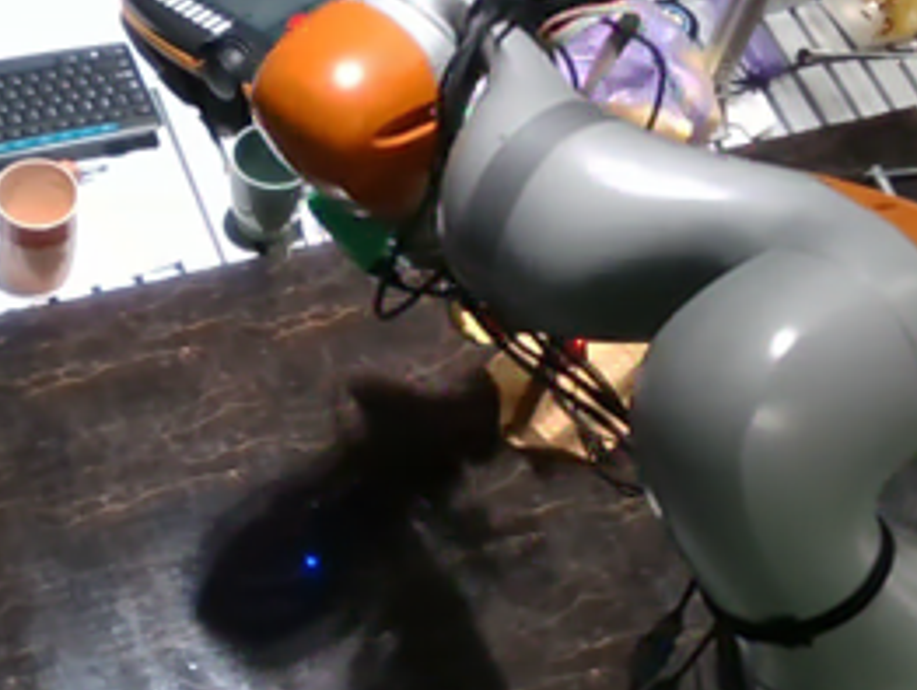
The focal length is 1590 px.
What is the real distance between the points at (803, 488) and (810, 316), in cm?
8.4
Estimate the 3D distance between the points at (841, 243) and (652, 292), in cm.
12.1
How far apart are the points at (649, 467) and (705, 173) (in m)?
0.186
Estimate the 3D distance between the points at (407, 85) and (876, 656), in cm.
46.3
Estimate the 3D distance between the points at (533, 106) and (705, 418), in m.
0.258
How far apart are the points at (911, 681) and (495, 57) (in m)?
0.453
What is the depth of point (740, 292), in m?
0.812
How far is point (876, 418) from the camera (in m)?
0.782
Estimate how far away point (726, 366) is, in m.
0.781
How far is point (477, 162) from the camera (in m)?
0.934
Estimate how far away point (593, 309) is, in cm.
91.4
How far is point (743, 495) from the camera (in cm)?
78.4
